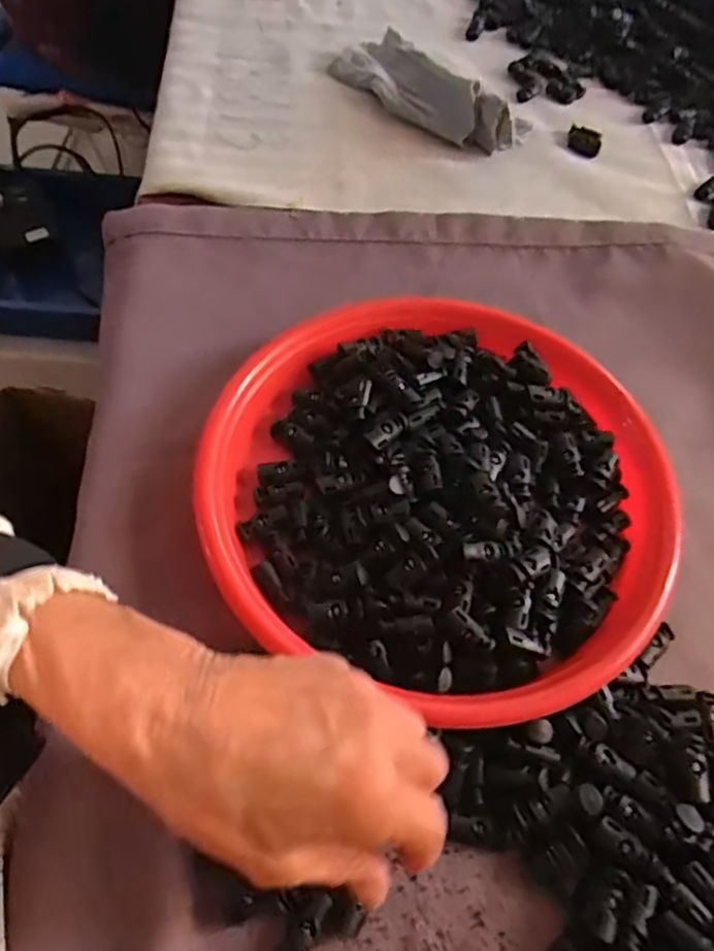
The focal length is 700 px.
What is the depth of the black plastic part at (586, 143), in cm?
58.1
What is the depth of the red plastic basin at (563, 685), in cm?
38.8
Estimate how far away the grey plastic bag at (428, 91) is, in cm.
58.1
